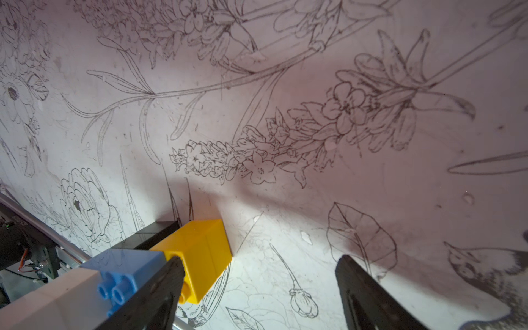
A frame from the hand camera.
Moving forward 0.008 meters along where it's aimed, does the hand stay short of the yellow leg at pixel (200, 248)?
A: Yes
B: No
A
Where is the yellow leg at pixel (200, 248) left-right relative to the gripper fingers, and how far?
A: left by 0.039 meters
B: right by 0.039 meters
A
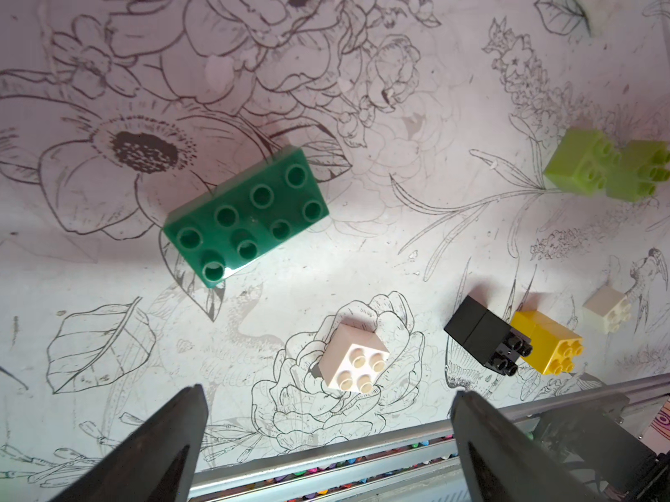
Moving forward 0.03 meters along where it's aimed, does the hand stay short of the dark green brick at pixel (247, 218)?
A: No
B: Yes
B
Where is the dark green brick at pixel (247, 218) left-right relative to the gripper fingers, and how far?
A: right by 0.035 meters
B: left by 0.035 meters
B
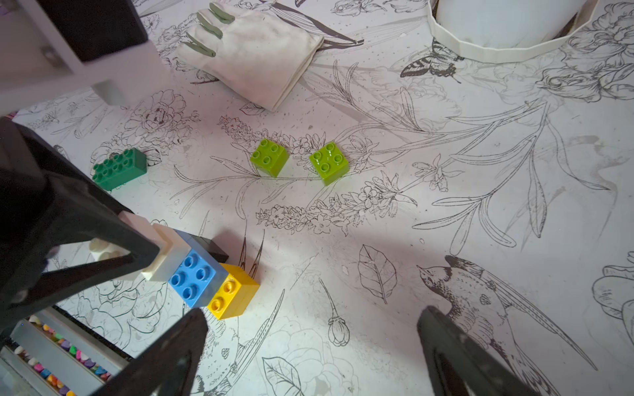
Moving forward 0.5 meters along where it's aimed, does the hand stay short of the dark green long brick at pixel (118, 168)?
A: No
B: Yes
A
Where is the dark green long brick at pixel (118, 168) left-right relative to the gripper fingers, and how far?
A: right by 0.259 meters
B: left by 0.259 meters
B
